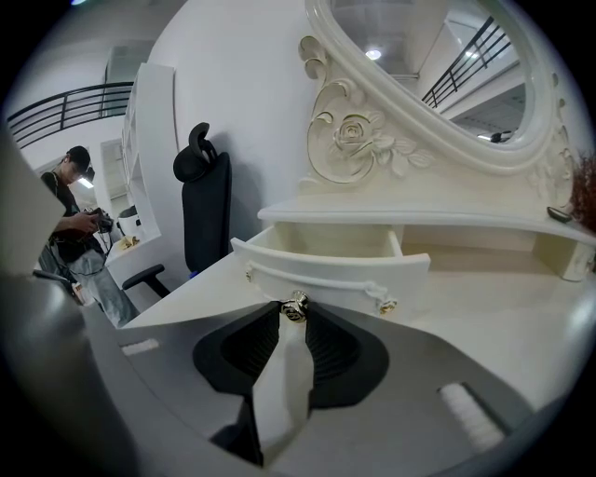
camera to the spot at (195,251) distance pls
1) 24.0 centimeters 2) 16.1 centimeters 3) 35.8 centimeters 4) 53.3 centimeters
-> 4
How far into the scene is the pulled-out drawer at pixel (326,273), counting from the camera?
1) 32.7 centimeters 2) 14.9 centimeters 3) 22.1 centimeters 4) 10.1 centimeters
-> 4
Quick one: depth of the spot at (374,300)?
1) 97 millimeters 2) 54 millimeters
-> 1
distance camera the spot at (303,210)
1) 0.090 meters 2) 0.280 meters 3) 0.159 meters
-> 3
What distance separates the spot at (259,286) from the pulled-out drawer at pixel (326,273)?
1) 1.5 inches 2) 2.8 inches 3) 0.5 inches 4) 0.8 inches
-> 2
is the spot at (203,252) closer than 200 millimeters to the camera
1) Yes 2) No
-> 2
